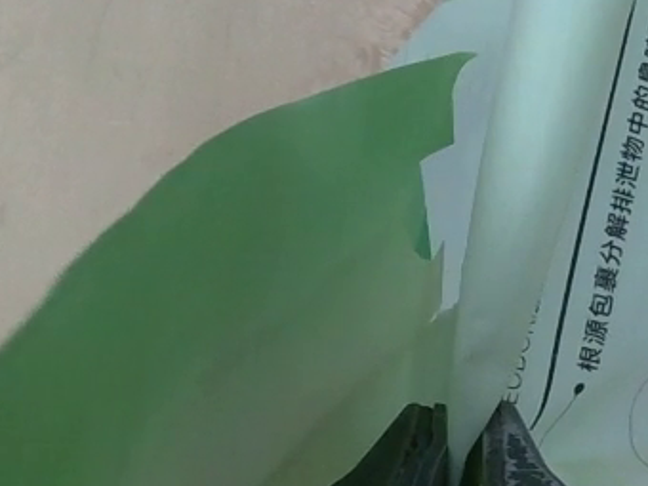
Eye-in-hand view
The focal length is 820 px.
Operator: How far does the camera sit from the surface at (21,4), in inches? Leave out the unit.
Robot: 16.1
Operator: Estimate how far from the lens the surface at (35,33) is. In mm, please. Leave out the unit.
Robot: 405
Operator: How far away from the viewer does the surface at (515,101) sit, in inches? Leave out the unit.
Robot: 5.5
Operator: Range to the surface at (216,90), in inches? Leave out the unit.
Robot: 14.3
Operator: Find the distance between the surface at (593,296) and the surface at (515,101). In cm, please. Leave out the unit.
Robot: 4.1
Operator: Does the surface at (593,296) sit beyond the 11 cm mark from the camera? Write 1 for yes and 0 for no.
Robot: 1
